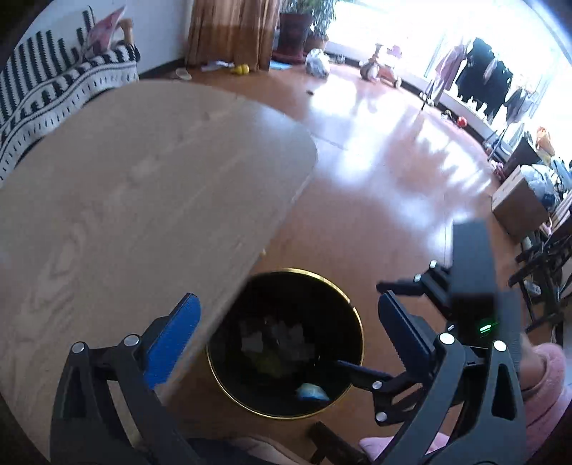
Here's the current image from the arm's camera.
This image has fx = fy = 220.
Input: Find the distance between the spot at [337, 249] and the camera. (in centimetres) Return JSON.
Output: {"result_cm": 74.1}
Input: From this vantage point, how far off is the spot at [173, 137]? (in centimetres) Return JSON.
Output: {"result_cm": 21.7}
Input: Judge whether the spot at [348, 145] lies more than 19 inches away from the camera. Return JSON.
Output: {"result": true}
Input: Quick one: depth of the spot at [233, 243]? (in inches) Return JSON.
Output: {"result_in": 6.4}
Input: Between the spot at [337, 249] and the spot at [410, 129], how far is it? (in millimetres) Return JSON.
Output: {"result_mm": 1502}
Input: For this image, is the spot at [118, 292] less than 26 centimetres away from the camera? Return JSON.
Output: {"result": true}
